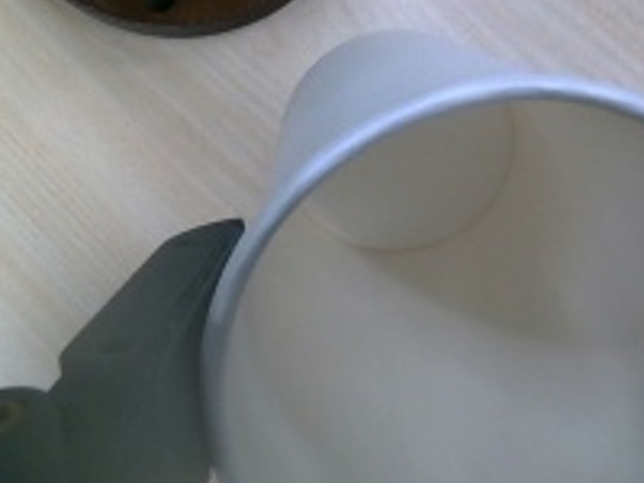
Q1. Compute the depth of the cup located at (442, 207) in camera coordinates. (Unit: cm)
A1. 15.8 centimetres.

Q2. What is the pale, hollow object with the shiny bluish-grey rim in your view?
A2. It looks like a cup, seen from above its open end.

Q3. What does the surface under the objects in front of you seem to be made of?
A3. Light wood or wood-effect laminate

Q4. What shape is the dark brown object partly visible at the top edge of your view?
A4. The part you can see has a rounded, curved edge.

